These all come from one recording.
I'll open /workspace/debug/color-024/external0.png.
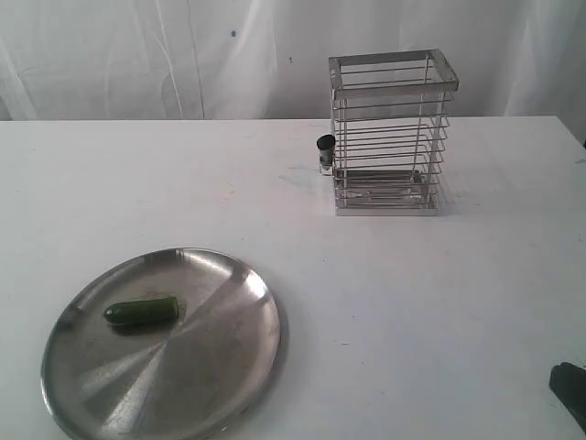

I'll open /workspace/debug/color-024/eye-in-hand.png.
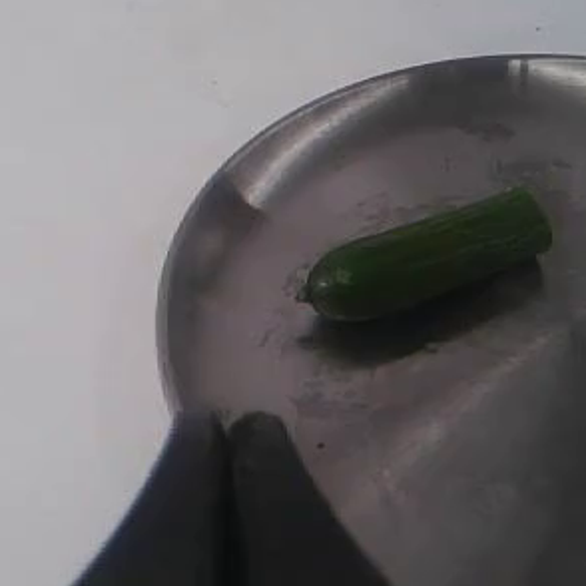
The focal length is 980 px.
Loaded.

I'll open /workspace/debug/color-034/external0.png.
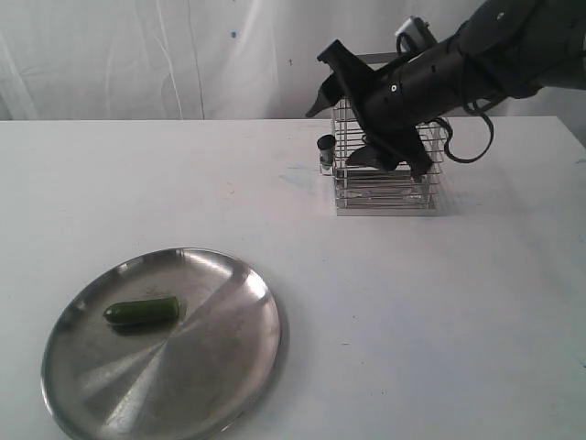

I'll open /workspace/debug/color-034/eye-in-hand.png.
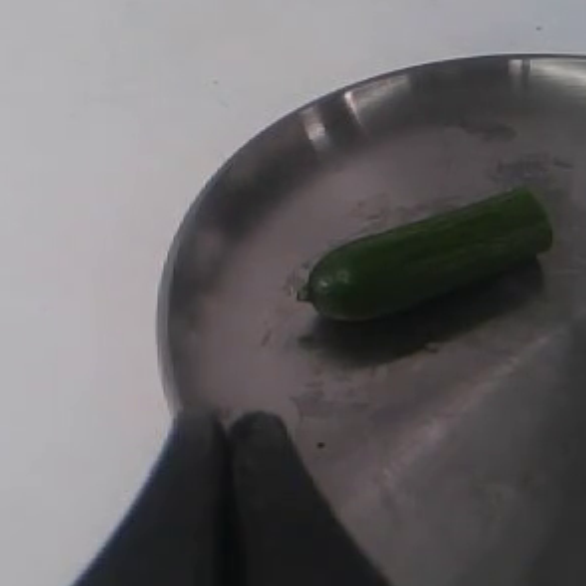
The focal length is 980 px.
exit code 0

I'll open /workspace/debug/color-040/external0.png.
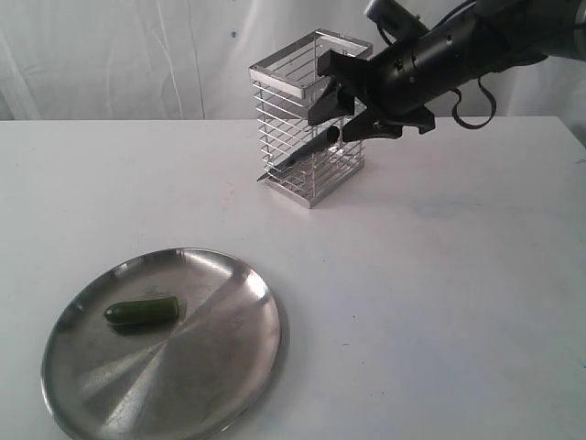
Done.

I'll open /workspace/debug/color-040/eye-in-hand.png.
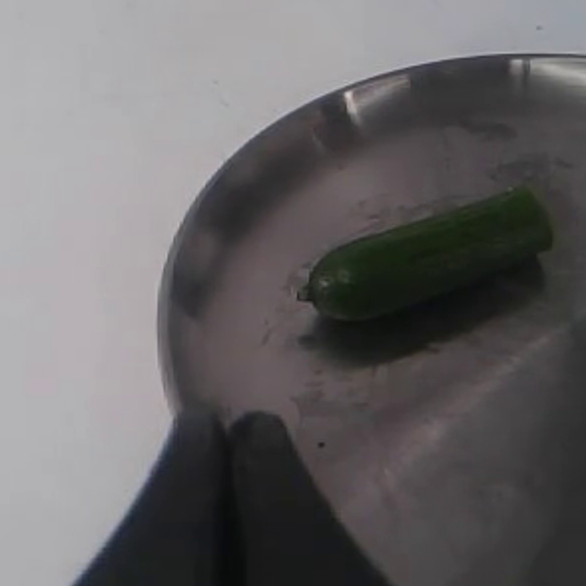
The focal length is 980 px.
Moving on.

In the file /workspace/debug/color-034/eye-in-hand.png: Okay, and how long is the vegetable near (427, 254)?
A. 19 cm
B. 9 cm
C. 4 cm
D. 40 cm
B

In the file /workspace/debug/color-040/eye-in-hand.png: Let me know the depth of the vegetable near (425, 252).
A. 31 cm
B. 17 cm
A

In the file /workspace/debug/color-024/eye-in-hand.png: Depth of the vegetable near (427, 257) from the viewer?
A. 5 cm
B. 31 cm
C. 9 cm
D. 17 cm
B

